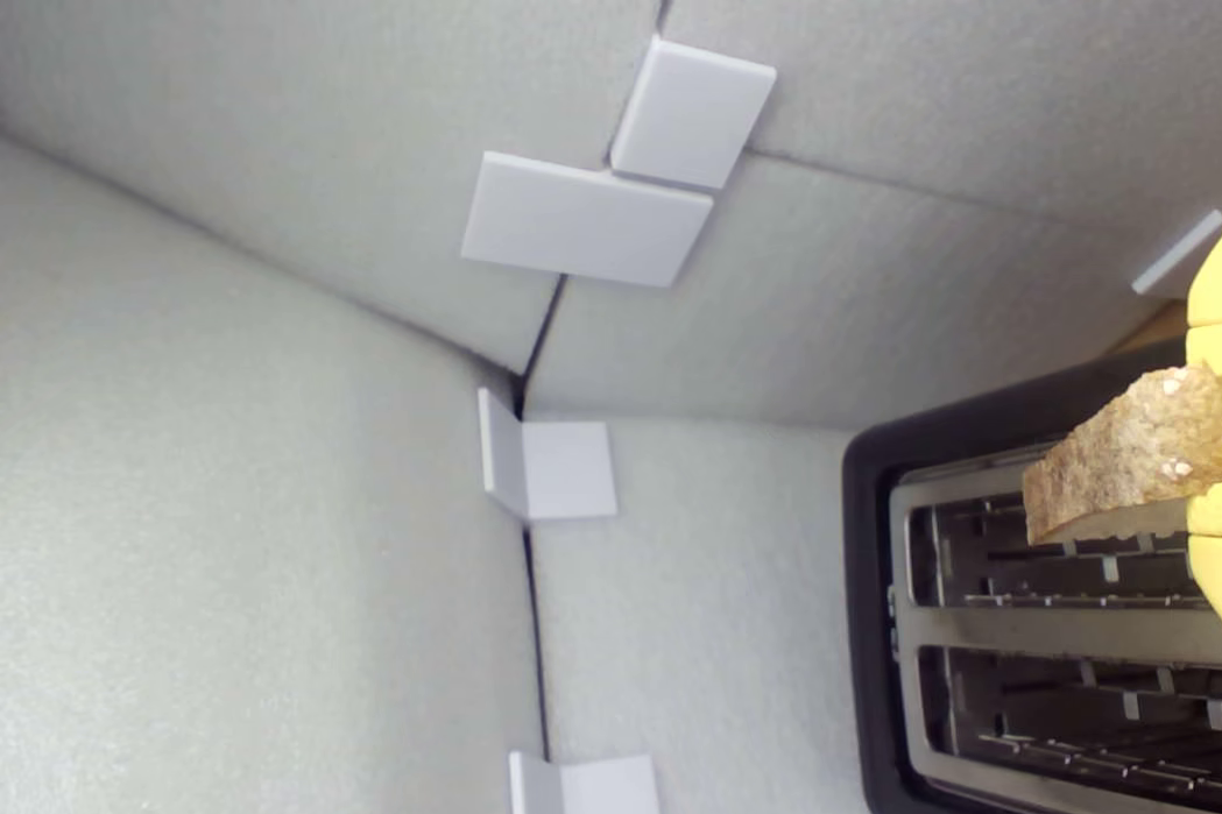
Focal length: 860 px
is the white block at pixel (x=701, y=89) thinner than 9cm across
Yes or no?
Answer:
Yes
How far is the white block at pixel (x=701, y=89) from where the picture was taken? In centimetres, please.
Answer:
Approximately 41.2cm
